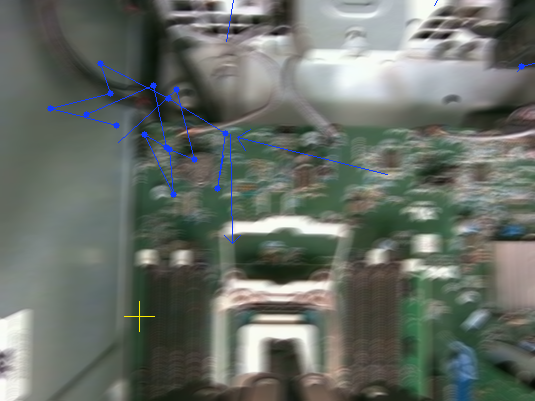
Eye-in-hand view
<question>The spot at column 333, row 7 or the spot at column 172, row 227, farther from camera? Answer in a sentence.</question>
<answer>Measured from the camera, the farther of the spot at column 333, row 7 and the spot at column 172, row 227 is the spot at column 172, row 227.</answer>
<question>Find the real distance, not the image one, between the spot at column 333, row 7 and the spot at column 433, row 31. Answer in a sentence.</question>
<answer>The distance separating the spot at column 333, row 7 and the spot at column 433, row 31 is roughly 11.7 centimetres.</answer>
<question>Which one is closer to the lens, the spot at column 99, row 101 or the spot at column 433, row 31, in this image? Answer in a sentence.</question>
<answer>From the camera's viewpoint, the closer of the spot at column 99, row 101 and the spot at column 433, row 31 is the spot at column 99, row 101.</answer>
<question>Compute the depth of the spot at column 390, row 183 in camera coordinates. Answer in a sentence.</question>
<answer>The estimated depth of the spot at column 390, row 183 from the camera is 23.1 centimetres.</answer>
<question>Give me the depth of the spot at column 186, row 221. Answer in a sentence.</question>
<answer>In this image, the depth of the spot at column 186, row 221 is roughly 22.6 centimetres.</answer>
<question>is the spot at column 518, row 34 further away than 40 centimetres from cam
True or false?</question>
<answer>false</answer>
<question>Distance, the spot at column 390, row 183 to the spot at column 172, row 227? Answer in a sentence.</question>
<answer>The segment joining the spot at column 390, row 183 and the spot at column 172, row 227 has a length of 14.2 centimetres.</answer>
